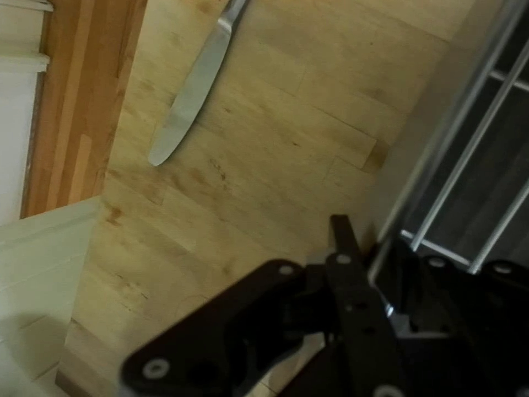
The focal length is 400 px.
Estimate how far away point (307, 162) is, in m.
0.292
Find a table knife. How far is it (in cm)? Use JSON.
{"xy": [194, 98], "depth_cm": 30.9}
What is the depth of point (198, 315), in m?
0.100
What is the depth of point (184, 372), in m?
0.082
